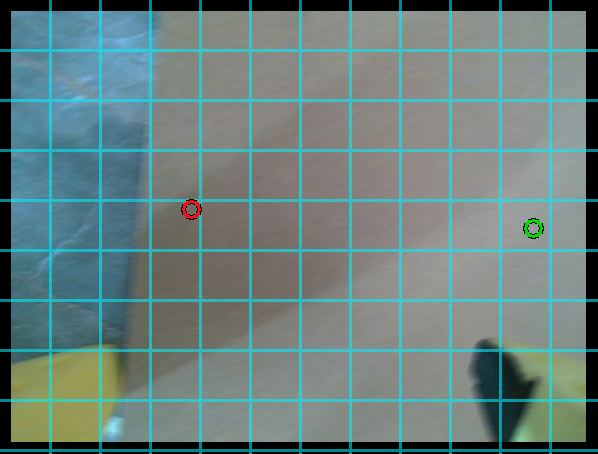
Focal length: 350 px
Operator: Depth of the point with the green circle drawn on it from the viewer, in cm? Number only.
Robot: 15.4
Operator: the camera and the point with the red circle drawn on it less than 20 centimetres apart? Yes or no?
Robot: Yes
